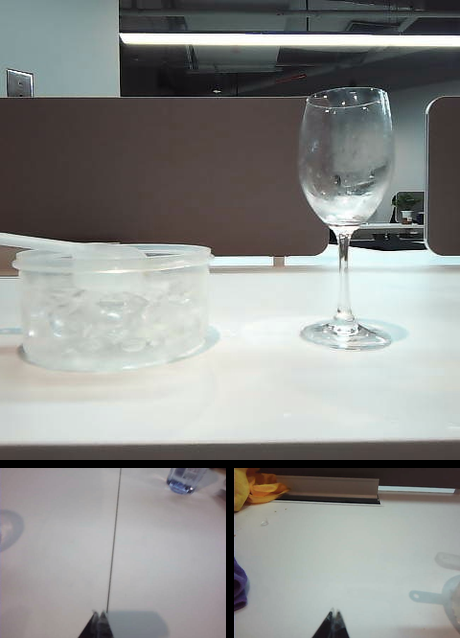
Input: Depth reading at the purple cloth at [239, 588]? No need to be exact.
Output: approx. 0.23 m
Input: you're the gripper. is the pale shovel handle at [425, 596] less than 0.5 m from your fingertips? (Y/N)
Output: Y
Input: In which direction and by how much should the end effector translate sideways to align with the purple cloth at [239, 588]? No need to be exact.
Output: left by 0.15 m
